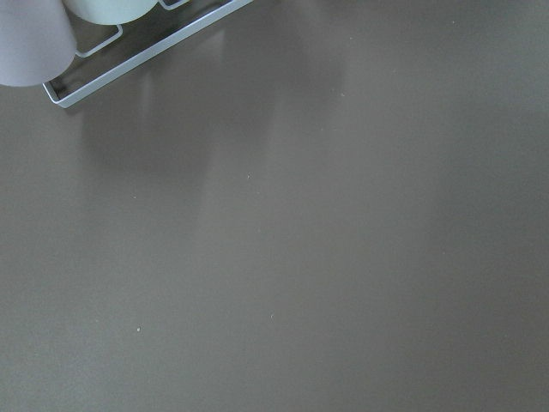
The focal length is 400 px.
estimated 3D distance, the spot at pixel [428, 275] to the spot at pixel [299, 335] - 122 millimetres
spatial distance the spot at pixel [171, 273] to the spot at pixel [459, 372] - 263 millimetres
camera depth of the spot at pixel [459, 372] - 340 millimetres
